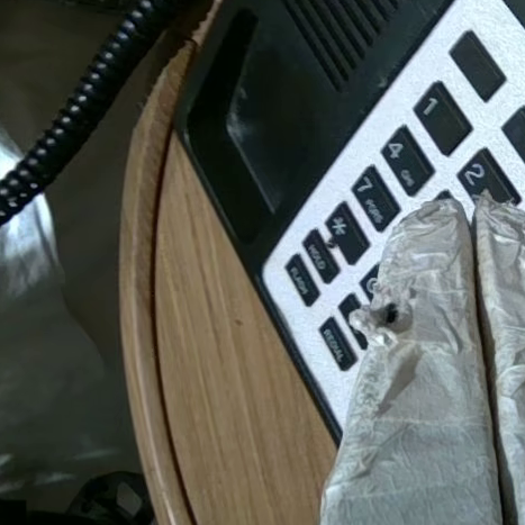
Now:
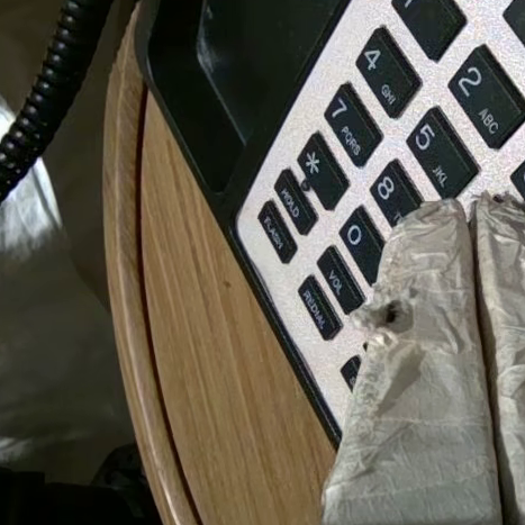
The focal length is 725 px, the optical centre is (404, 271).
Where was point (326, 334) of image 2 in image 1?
[343, 366]
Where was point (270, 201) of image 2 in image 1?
[297, 255]
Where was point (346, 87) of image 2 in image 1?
[371, 169]
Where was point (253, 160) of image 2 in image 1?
[282, 220]
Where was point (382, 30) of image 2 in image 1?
[404, 129]
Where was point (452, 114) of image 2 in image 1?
[459, 197]
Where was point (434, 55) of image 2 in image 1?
[446, 152]
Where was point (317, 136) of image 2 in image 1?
[344, 205]
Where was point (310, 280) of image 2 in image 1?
[331, 321]
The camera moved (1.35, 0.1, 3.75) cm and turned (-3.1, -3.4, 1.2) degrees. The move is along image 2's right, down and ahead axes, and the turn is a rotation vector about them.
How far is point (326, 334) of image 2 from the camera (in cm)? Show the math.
Same point in image 1: (343, 366)
Lens distortion: small
Without the rotation = (343, 366) rotated by (3.1, 3.4, -1.2) degrees = (388, 327)
Disparity in x = 388 − 326 = 62 px
Pixels from centre = 388 − 404 = -16 px
Depth = (focal length × move right − pixels from centre × move ahead) ÷ disparity = (725 × 1.35 − (-16) × 3.75) ÷ 62 = (978.75 − (-60)) ÷ 62 = 1038.75 ÷ 62 = 16.8 cm
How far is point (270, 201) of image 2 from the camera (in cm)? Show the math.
Same point in image 1: (297, 255)
Lens distortion: small
Without the rotation = (297, 255) rotated by (3.1, 3.4, -1.2) degrees = (340, 218)
Disparity in x = 340 − 270 = 70 px
Pixels from centre = 340 − 404 = -64 px
Depth = (focal length × move right − pixels from centre × move ahead) ÷ disparity = (725 × 1.35 − (-64) × 3.75) ÷ 70 = (978.75 − (-240)) ÷ 70 = 1218.75 ÷ 70 = 17.4 cm
